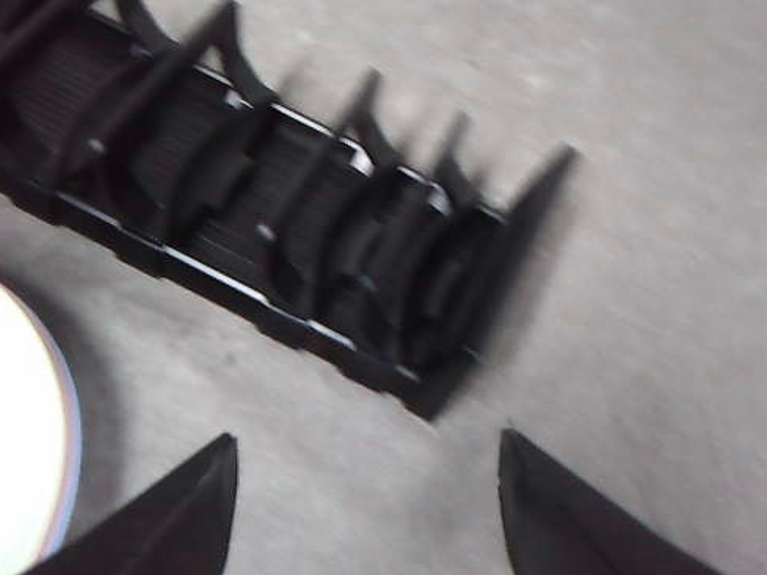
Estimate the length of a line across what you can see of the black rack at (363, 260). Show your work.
True size ≈ 12.8 cm
Edge pixels: (111, 248), (230, 2)
Apparent size = √((230 − 111)² + (248 − 2)²) = 273 px
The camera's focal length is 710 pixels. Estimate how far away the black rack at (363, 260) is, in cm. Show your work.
Distance from the camera = focal length × true size / apparent size = 710 × 12.8 / 273 = 33.3 cm
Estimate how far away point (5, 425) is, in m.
0.29
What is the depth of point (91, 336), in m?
0.32
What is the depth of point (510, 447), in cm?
11.6
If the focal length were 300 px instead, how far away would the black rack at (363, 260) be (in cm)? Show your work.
Distance from the camera = focal length × true size / apparent size = 300 × 12.8 / 273 = 14.1 cm
